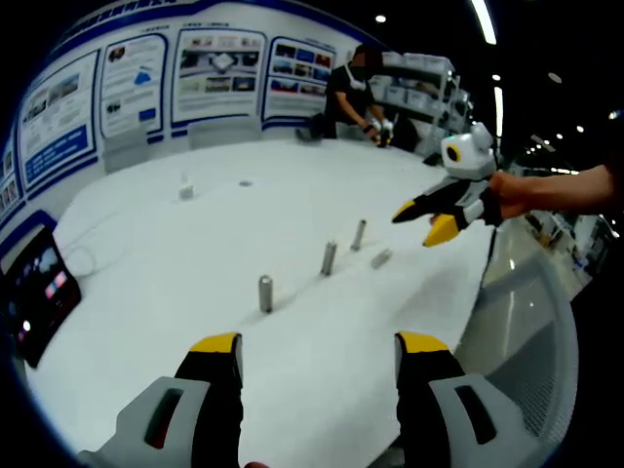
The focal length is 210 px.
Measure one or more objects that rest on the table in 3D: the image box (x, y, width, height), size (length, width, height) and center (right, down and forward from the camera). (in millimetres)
1. silver metal cylinder: [258, 275, 15, 38]; [15, 9, 57]; [-53, 73, 226] mm
2. silver metal cylinder: [321, 241, 16, 35]; [15, 6, 56]; [23, 38, 293] mm

